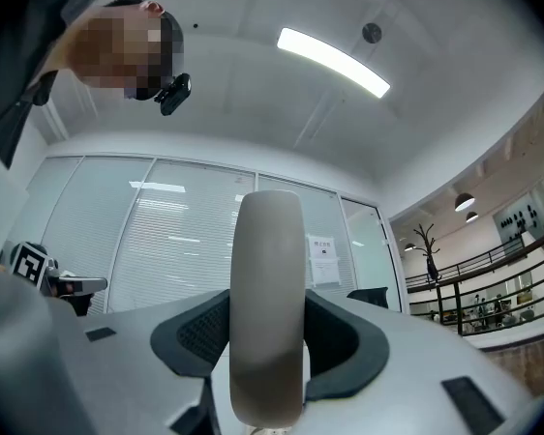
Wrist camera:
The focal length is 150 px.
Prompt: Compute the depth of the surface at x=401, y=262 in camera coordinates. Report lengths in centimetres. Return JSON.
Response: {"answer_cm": 166.6}

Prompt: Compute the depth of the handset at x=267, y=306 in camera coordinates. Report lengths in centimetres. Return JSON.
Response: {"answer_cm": 7.6}

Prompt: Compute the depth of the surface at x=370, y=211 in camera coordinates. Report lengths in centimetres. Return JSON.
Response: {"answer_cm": 195.8}

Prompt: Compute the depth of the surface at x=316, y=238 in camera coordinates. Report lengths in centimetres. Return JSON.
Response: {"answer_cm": 135.5}

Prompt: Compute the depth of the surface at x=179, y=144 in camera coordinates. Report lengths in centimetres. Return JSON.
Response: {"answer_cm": 137.0}

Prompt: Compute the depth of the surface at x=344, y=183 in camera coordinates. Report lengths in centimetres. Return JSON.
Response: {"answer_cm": 193.7}

